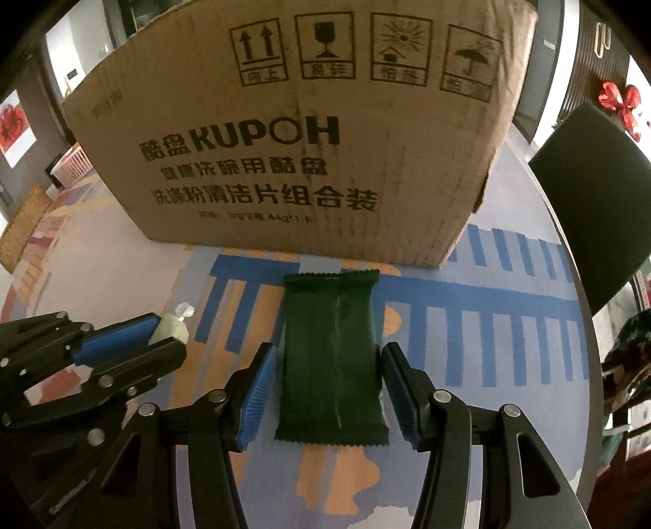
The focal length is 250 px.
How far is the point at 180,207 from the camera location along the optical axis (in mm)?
129

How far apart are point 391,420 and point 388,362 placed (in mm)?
35

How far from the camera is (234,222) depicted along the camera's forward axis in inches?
5.34

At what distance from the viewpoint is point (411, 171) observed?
85mm

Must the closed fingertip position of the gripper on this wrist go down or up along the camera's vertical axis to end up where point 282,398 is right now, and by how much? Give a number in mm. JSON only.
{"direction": "down", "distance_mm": 21}

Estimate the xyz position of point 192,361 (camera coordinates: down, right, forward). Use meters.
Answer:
(0.048, -0.081, 0.127)

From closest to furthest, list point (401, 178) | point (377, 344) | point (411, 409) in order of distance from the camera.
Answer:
point (411, 409) < point (401, 178) < point (377, 344)

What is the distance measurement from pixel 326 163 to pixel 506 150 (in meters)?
0.283

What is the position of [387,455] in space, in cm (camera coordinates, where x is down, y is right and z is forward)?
(8.5, 2.8, 9.7)

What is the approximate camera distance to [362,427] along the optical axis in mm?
100

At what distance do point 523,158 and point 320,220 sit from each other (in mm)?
292

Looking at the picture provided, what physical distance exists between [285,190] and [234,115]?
0.042 m

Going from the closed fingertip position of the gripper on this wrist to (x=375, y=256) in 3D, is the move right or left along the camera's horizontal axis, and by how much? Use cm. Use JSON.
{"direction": "right", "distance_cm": 2.6}

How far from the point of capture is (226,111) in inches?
2.83

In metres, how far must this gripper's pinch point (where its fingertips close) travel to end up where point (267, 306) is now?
0.045

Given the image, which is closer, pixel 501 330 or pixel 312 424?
pixel 312 424

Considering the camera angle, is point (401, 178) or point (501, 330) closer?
point (401, 178)

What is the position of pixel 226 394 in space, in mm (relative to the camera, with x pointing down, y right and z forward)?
(39, -35, 74)

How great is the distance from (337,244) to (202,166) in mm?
83

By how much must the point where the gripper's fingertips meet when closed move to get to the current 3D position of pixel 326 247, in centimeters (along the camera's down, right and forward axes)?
(-5.5, -0.3, 1.5)

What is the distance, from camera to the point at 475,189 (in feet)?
0.277

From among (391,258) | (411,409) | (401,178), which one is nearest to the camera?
(411,409)

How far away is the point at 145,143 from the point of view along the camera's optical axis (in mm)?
85

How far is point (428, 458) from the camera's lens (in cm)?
9.4

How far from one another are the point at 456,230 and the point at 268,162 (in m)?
0.092

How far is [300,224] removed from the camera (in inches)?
5.06
